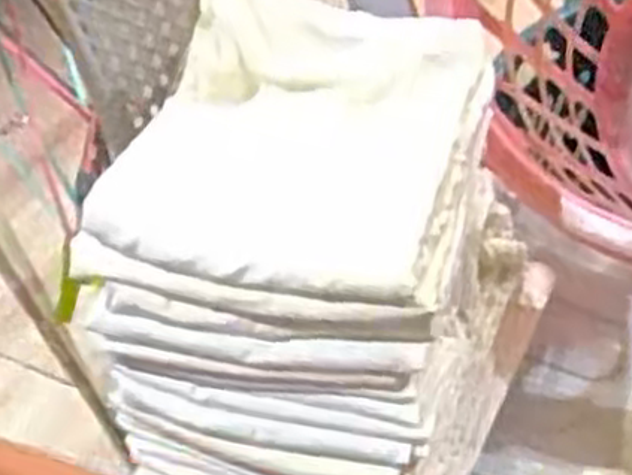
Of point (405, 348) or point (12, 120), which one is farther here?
point (12, 120)

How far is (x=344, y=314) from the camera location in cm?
56.0

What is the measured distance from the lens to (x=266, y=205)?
0.590 m

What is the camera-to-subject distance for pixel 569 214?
71.4 cm

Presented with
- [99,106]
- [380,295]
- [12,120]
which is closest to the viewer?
[380,295]

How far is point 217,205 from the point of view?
59.1 centimetres

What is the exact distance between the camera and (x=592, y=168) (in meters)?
0.986

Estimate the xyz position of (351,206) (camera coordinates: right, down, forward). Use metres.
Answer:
(0.020, -0.017, 0.580)

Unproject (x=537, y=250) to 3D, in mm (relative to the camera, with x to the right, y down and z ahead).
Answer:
(174, 10, 832)

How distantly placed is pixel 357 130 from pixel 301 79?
67 millimetres

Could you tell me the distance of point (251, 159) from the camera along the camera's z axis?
622 mm

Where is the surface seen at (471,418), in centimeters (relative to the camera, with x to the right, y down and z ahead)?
(10.1, 11.8, 69.2)

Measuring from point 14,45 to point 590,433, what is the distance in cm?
50.7

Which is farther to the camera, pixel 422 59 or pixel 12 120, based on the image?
pixel 12 120

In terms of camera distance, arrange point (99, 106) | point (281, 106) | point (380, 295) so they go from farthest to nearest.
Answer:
point (99, 106) → point (281, 106) → point (380, 295)

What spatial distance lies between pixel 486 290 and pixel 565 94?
38.2 centimetres

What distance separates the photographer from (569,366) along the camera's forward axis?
75.5 cm

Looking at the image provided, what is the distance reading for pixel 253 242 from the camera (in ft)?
1.854

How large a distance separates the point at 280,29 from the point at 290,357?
22.0 cm

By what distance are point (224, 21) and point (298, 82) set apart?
63 mm

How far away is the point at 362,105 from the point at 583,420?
10.50 inches

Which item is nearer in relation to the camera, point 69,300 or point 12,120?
point 69,300

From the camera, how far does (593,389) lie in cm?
73.3
